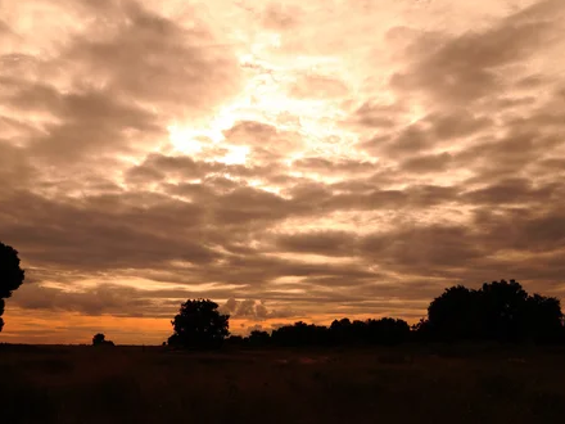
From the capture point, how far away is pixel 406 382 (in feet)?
64.9

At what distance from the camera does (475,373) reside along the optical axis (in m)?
23.7

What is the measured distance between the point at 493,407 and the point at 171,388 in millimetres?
9517

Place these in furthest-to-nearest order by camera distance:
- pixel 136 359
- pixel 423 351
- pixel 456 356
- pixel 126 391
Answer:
pixel 423 351, pixel 456 356, pixel 136 359, pixel 126 391

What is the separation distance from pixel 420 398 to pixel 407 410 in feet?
5.92

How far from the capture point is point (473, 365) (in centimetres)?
3101

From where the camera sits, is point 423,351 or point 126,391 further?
point 423,351

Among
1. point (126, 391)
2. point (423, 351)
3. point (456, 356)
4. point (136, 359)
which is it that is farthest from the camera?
point (423, 351)

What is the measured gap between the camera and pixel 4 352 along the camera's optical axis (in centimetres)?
3612

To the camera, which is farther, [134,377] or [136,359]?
[136,359]

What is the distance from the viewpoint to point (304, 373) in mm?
22545

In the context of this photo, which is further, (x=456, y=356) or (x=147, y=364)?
(x=456, y=356)

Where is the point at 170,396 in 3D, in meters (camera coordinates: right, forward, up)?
(-3.17, 14.03, -5.19)

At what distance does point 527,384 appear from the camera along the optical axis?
20503 millimetres

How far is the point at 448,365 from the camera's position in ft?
101

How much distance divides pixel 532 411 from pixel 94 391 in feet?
42.2

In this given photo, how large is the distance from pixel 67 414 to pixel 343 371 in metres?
13.9

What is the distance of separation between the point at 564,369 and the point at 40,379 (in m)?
28.4

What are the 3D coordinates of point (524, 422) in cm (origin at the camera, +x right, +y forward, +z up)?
(632, 1366, -551)

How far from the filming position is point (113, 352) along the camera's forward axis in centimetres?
2537

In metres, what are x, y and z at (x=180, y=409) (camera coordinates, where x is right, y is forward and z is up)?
(-2.64, 12.91, -5.10)

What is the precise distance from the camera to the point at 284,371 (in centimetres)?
2292

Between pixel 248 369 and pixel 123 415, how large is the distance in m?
11.6
